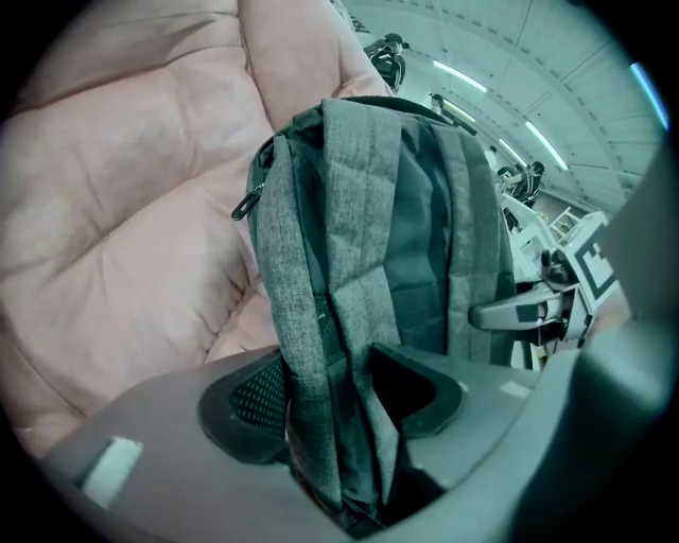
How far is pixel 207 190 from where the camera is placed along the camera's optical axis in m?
0.12

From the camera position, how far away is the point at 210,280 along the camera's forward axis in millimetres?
123

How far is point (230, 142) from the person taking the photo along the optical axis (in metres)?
0.12

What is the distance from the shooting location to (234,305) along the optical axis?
158 mm

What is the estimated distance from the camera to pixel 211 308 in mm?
126

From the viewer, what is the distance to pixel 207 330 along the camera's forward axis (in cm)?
12.4

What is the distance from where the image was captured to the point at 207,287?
0.12 metres

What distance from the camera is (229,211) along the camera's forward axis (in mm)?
136

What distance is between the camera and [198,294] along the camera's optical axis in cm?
11.4

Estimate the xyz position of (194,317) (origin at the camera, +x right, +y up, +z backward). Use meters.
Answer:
(-0.123, -0.043, -0.109)
